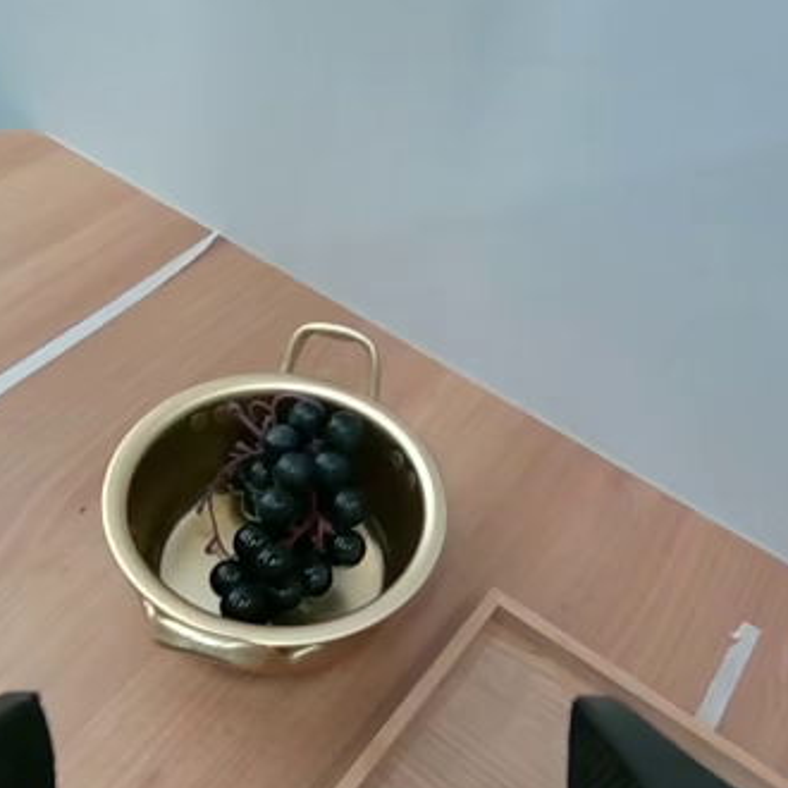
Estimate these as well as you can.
* **the gold pot depth from viewpoint:** 482 mm
* **width of the gold pot in scene:** 161 mm
